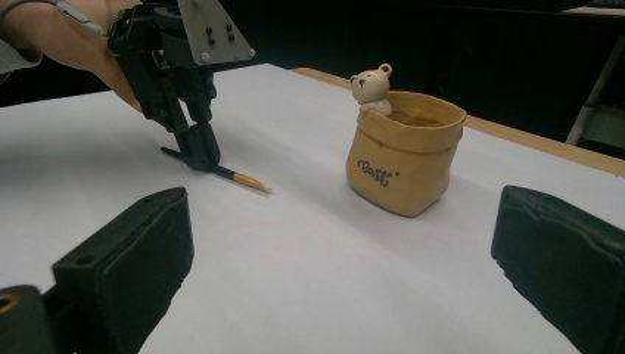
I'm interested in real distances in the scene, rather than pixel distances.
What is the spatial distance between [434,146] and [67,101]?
51.7cm

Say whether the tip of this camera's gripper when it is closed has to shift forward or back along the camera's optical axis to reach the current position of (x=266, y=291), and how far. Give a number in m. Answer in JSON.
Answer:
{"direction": "forward", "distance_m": 0.081}

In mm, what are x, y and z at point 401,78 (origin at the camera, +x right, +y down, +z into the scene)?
(447, -487, 1594)

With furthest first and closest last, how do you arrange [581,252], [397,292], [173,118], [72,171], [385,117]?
[72,171] → [173,118] → [385,117] → [397,292] → [581,252]

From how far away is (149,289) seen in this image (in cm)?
6.7

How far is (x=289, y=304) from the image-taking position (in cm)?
18.6

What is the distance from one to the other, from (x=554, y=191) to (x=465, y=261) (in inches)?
5.78

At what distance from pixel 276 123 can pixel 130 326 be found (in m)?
0.36

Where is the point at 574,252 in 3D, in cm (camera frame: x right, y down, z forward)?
(5.3, 1.6, 6.5)

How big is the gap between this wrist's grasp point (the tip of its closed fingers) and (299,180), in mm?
187

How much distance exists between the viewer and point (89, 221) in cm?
24.3

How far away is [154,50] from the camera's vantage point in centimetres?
24.8

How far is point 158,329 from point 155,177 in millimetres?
165

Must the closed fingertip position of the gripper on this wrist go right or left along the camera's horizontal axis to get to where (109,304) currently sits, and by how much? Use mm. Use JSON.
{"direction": "left", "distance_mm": 44}

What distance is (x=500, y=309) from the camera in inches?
7.28

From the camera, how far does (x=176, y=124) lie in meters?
0.28

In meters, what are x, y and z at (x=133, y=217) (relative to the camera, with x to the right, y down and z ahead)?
(-0.039, 0.009, 0.069)

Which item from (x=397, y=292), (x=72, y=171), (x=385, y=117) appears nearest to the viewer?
(x=397, y=292)

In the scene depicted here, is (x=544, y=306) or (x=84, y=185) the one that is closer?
(x=544, y=306)

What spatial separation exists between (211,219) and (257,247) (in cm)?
5.0

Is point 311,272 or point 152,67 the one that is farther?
point 152,67

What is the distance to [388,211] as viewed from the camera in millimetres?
260

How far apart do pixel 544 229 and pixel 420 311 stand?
0.425 ft

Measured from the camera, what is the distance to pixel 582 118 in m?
1.32

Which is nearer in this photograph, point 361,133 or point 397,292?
point 397,292

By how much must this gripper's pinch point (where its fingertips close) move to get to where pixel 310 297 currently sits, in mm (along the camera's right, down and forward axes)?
(-10, 65, 78)

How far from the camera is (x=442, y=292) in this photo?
0.19 meters
